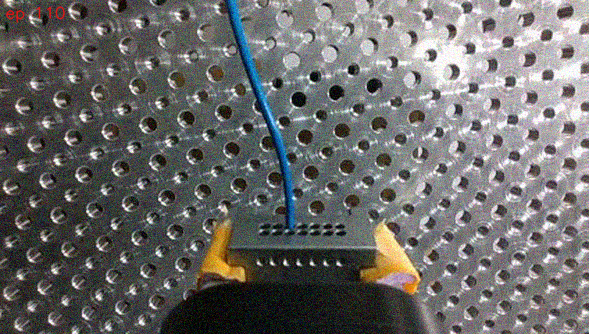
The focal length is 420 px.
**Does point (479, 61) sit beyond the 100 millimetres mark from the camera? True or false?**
true

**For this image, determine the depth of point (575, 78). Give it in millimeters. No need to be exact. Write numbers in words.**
two hundred twenty millimetres

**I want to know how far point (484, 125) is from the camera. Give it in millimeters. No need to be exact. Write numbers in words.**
two hundred twenty-five millimetres

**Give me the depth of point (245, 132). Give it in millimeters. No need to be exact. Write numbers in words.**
two hundred twenty-four millimetres

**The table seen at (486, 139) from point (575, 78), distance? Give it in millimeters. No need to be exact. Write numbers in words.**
fifty-four millimetres

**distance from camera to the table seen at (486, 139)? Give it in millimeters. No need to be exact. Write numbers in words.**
two hundred twenty-eight millimetres

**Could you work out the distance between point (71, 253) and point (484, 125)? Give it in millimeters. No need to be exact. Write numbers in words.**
two hundred thirty-nine millimetres

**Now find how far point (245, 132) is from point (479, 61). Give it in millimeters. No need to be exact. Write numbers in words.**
one hundred twenty-eight millimetres

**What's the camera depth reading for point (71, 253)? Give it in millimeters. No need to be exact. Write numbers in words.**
two hundred thirty-seven millimetres

